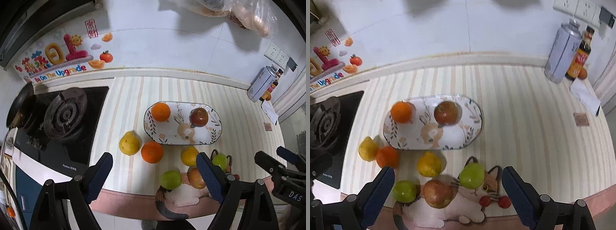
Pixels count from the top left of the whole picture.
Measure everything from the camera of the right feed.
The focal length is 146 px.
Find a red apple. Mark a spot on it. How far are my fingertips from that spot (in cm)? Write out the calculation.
Where the fingertips would meet: pixel (449, 167), depth ≈ 12.9 cm
Red apple: pixel (446, 112), depth ≈ 34.8 cm
Ahead = object depth - fingertip depth = 34.8 - 12.9 = 21.9 cm
Right of the fingertips ≈ -0.4 cm
Down from the fingertips ≈ -7.2 cm
Total distance = √(ahead² + right² + down²) = √(21.9² + (-0.4)² + (-7.2)²) = 23.1 cm
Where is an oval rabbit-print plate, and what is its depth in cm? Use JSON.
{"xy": [467, 139], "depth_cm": 35.6}
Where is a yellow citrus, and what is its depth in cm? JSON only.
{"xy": [367, 149], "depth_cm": 34.7}
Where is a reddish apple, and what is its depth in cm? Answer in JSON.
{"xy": [438, 193], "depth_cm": 27.3}
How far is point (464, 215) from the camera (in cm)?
29.4
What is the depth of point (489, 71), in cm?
46.0
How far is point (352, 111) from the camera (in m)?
0.485
